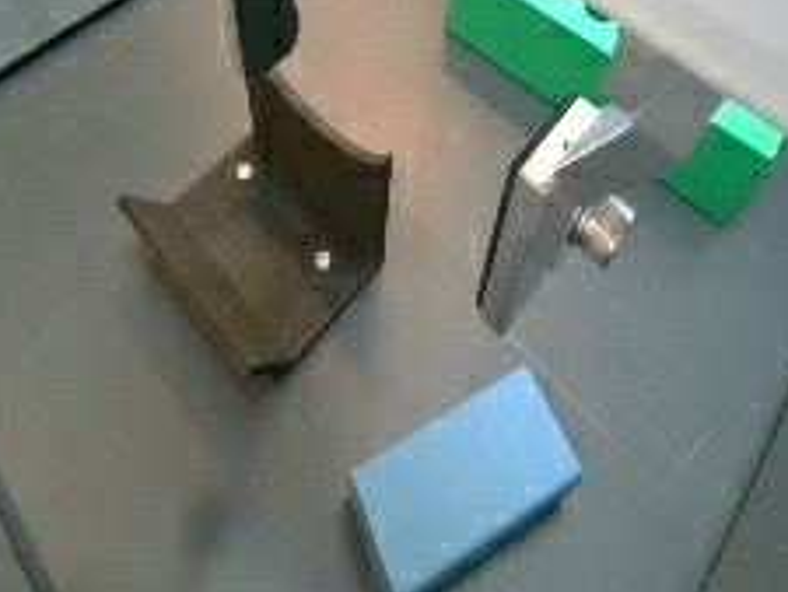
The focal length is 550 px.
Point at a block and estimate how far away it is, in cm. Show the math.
Pixel: (432, 502)
Edge pixels: (370, 546), (557, 429)
Apparent size = √((557 - 370)² + (546 - 429)²) = 221 px
Actual size ≈ 10.0 cm
Depth = focal length × actual size / apparent size = 550 × 10.0 / 221 = 24.9 cm
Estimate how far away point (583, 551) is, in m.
0.271
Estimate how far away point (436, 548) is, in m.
0.242
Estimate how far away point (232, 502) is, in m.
0.281
